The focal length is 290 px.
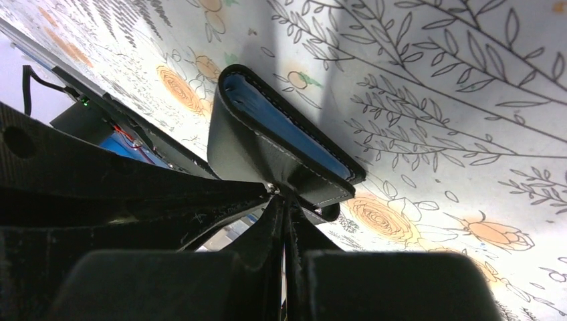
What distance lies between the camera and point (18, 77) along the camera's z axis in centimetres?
57.1

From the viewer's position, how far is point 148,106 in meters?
0.27

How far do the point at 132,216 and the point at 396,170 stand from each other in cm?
9.6

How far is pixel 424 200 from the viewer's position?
115 mm

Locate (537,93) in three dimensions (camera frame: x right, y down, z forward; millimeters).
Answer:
(53, -15, 61)

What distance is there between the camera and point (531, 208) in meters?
0.09

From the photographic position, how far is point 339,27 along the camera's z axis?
78 millimetres

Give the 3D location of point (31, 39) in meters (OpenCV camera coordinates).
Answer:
(-0.349, -0.171, 0.391)

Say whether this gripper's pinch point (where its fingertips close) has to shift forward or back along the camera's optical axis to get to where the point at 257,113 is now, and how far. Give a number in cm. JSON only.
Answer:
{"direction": "back", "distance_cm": 2.7}

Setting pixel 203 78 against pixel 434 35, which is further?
pixel 203 78

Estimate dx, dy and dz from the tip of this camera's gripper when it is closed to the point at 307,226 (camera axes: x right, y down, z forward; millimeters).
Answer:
(8, 3, -49)

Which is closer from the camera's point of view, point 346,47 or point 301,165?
point 346,47

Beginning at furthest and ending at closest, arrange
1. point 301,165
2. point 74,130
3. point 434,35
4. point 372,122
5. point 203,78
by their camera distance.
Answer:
point 74,130 > point 203,78 > point 301,165 > point 372,122 > point 434,35

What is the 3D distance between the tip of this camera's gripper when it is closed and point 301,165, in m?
0.03

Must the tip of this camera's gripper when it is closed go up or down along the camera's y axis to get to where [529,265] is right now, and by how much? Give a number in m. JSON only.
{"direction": "down", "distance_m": 0.019}

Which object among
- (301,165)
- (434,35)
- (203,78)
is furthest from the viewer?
(203,78)

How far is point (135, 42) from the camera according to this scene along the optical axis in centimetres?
17.4

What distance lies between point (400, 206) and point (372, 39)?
8.0 cm

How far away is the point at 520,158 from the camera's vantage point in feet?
0.24

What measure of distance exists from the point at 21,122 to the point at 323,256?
0.08 metres

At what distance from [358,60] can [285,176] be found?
6.8cm

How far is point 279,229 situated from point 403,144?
0.166 ft

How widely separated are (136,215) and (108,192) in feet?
0.04

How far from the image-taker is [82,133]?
0.39 m

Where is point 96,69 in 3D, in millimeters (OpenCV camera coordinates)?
(-191, -95, 288)

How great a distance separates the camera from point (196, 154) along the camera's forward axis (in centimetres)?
29.8
